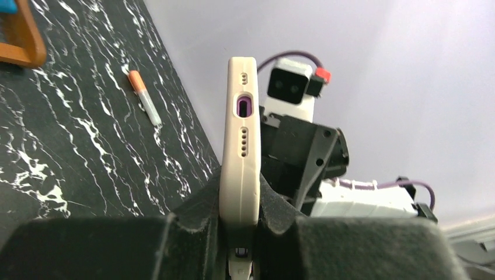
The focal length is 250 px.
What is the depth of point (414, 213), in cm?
39.5
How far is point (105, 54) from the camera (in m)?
0.475
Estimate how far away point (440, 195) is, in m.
0.698
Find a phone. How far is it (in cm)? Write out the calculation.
Position in the image: (241, 164)
Edges: (222, 167), (260, 168)
Size in pixels = sqrt((260 - 222)^2 + (168 - 167)^2) = 38 px
True size: about 1.3 cm
Distance = focal length * true size / size in pixels = 250 * 1.3 / 38 = 8.6 cm
